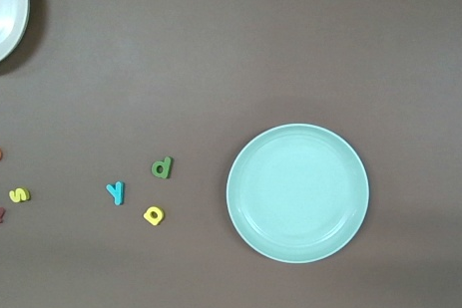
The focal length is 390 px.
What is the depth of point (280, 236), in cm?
57.3
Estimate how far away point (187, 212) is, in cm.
57.6
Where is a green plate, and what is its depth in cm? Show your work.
Location: (297, 192)
Edges: (226, 193), (369, 193)
Apparent size = 369 - 226 = 143 px
Real size ≈ 20.1 cm
Distance = focal length * real size / apparent size = 390 * 20.1 / 143 = 54.8 cm
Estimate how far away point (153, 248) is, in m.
0.587
